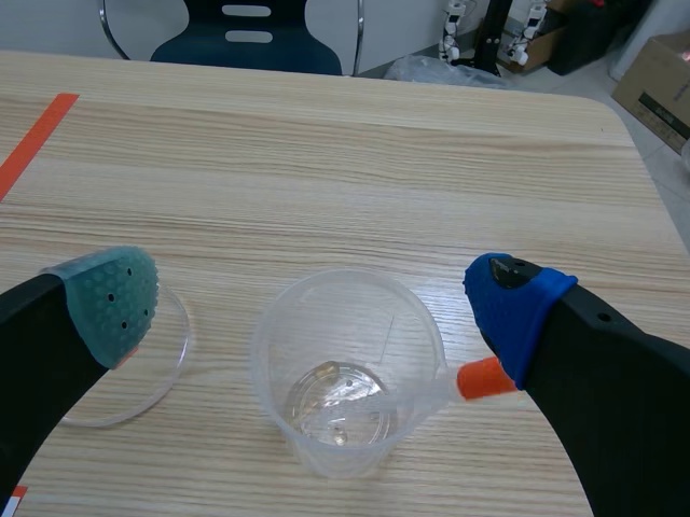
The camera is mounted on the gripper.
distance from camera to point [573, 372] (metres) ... 0.084
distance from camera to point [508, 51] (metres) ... 1.663
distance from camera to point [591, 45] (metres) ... 1.783
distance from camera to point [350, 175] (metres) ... 0.353
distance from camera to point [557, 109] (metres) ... 0.424
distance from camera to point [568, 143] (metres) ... 0.394
